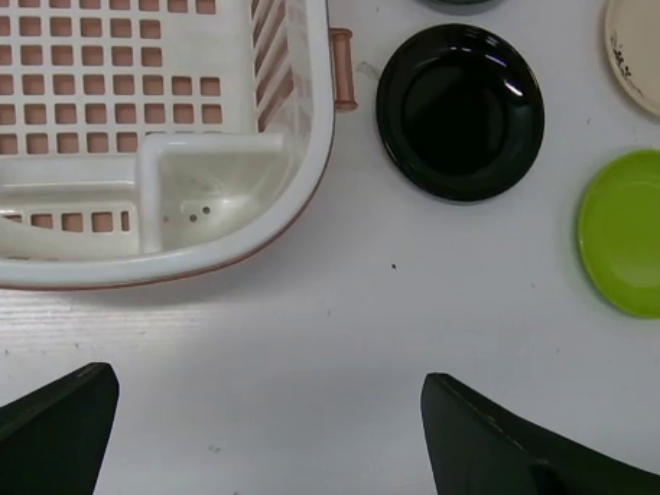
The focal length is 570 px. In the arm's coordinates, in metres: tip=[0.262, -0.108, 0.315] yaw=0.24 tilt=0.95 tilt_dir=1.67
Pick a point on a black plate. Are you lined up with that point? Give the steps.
Black plate: at (459, 111)
Spot straight below the gripper: (211, 358)
Error right in the image ≈ 0.206 m
Error up in the image ≈ 0.209 m
Image right, in the arm's axes = (cos(yaw), sin(yaw)) = (cos(0.24), sin(0.24)) = (0.971, 0.238)
Image up, in the arm's axes = (-sin(yaw), cos(yaw)) = (-0.238, 0.971)
Move = error right × image right + error up × image up = 0.206 × (0.971, 0.238) + 0.209 × (-0.238, 0.971) = (0.150, 0.252) m
Target = tip + move = (0.262, -0.108) + (0.150, 0.252) = (0.412, 0.144) m
Distance to move = √(0.150² + 0.252²) = 0.293 m
Lined up (within 0.02 m)? 0.293 ≥ 0.02, so no
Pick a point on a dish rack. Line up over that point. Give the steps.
Dish rack: at (46, 126)
Spot straight below the gripper: (211, 358)
Error right in the image ≈ -0.125 m
Error up in the image ≈ 0.173 m
Image right, in the arm's axes = (cos(yaw), sin(yaw)) = (cos(0.24), sin(0.24)) = (0.971, 0.238)
Image up, in the arm's axes = (-sin(yaw), cos(yaw)) = (-0.238, 0.971)
Move = error right × image right + error up × image up = -0.125 × (0.971, 0.238) + 0.173 × (-0.238, 0.971) = (-0.163, 0.138) m
Target = tip + move = (0.262, -0.108) + (-0.163, 0.138) = (0.099, 0.030) m
Distance to move = √((-0.163)² + 0.138²) = 0.214 m
Lined up before moving (within 0.02 m)? 0.214 ≥ 0.02, so no
